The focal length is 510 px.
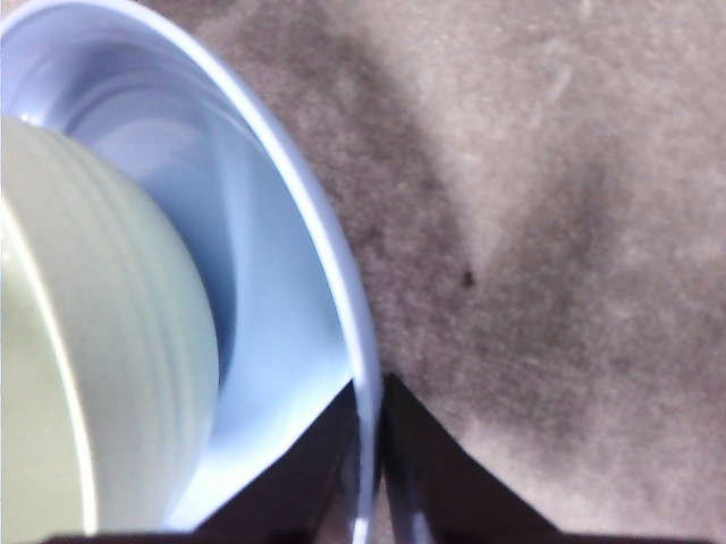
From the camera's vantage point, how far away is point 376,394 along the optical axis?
103 millimetres

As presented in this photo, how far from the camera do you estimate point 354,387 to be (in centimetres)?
11.3

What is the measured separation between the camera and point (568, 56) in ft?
0.30

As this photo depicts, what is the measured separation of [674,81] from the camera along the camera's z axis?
84 mm

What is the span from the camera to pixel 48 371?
173 millimetres

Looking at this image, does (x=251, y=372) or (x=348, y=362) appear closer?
(x=348, y=362)

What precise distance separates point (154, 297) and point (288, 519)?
63 millimetres

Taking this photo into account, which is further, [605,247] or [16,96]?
[16,96]

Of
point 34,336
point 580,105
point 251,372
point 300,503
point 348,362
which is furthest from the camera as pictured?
point 34,336

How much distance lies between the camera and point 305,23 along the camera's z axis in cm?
12.2

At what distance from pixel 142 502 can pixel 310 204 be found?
0.07 metres

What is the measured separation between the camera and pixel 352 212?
0.12m

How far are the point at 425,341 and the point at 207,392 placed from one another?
0.186ft

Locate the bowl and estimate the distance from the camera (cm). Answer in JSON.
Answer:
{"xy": [101, 375], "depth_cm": 9.7}

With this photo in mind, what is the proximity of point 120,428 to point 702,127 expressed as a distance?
11.7cm

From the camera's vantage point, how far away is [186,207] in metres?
0.15

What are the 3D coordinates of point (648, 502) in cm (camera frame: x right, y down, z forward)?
(5.4, 4.5, 10.0)

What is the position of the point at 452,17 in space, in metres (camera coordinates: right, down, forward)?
(0.016, -0.051, 0.103)
